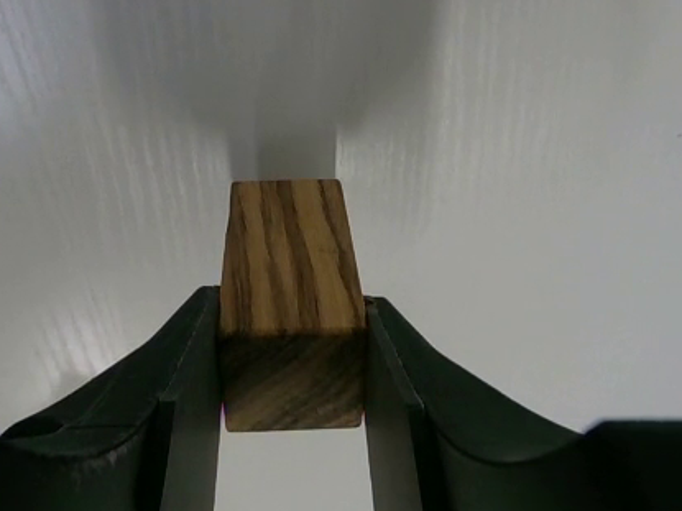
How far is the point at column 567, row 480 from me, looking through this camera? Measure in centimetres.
Roughly 4.4 centimetres from the viewpoint.
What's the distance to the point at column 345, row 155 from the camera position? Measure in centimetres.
Approximately 18.2 centimetres.
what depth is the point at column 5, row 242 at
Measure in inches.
Depth: 7.5 inches.
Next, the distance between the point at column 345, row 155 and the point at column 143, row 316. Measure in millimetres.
87 millimetres
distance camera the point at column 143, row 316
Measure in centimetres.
Depth: 21.2 centimetres.
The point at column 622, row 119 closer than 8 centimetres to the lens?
No
